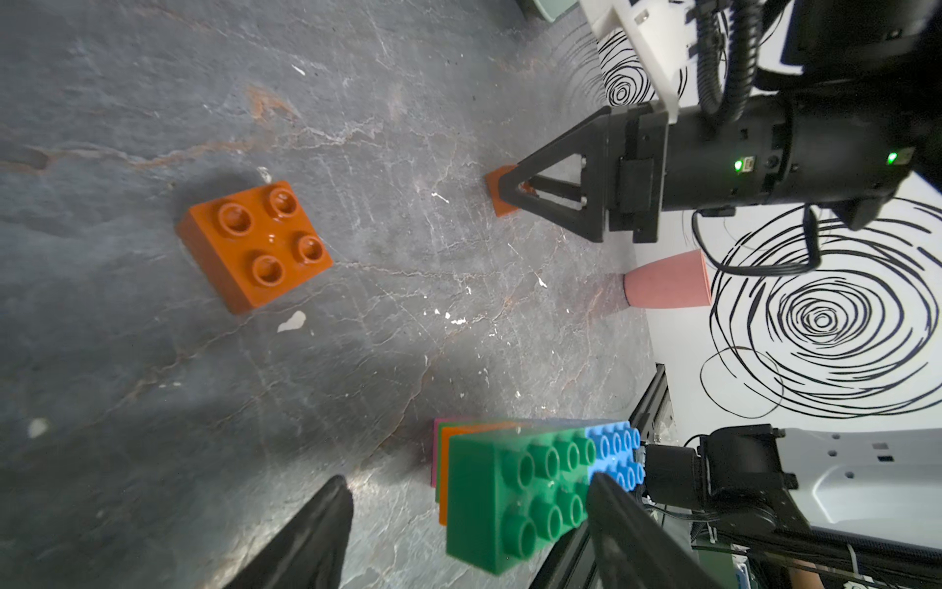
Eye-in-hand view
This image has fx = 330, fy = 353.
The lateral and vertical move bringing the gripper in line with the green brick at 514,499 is 1.4 cm right and 0.4 cm down.
